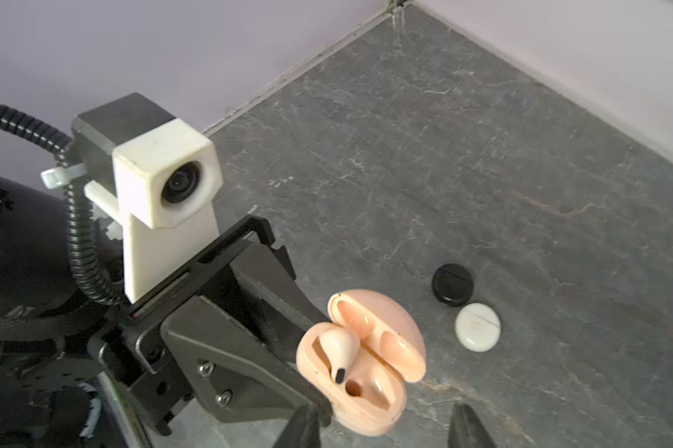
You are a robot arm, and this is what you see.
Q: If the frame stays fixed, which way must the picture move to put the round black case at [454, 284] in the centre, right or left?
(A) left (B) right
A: (A)
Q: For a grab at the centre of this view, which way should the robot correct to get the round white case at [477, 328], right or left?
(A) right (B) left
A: (A)
